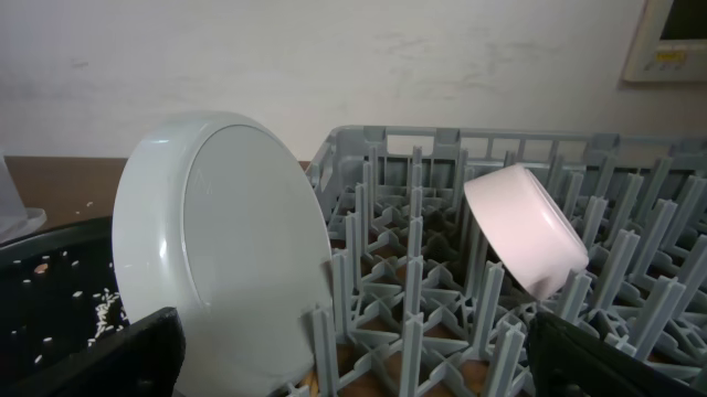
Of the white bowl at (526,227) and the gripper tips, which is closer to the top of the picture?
The white bowl at (526,227) is closer to the top edge than the gripper tips.
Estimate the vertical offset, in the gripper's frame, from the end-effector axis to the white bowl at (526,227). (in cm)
The TCP, moving up or down in gripper coordinates to center on the white bowl at (526,227), needs to go 6.3 cm down.
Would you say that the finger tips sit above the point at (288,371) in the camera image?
Yes.
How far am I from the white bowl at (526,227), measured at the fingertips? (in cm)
From the end effector fingertips to the white bowl at (526,227) it is 22.3 cm.
